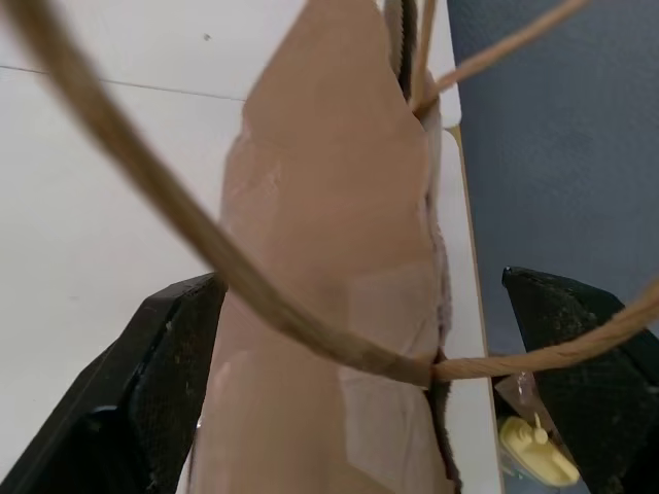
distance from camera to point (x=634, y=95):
0.324 meters
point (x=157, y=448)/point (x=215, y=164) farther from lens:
Point (x=215, y=164)
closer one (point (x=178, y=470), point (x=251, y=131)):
Point (x=178, y=470)
